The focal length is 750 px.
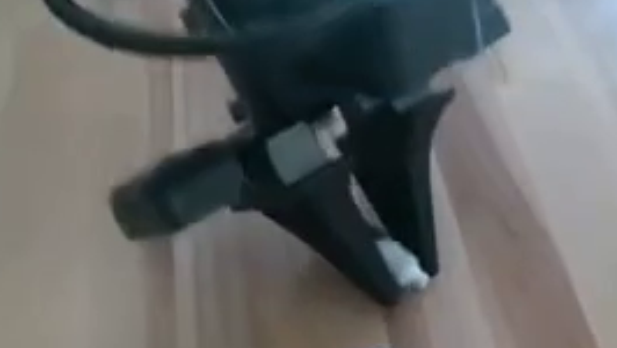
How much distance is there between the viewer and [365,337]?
31.1cm

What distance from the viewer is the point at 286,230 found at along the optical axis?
0.350m

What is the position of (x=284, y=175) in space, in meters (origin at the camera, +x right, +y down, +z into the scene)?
(-0.009, 0.001, 0.278)

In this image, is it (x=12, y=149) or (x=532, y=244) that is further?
(x=12, y=149)

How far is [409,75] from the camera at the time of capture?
9.86 inches

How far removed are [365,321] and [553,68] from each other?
20.9 centimetres

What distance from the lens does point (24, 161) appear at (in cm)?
37.8

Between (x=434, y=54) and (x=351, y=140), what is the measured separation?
0.079 meters

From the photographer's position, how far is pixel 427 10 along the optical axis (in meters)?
0.249

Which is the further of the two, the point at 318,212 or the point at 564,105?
the point at 564,105

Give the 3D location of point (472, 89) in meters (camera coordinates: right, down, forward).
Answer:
(0.091, -0.046, 0.425)

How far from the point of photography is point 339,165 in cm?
28.6

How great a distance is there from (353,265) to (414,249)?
3.2 cm

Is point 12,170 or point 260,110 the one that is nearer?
point 260,110

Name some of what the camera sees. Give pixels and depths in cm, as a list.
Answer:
- cap (404, 270): 32.1 cm

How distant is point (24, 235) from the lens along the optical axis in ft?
1.130

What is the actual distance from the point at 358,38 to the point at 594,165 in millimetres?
190

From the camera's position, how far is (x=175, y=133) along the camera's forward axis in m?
0.395
